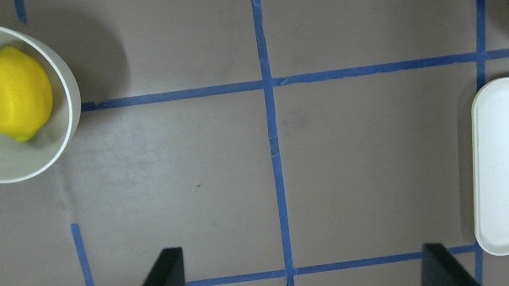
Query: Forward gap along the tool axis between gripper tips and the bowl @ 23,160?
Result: 10 in
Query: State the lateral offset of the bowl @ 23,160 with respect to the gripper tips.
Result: left 11 in
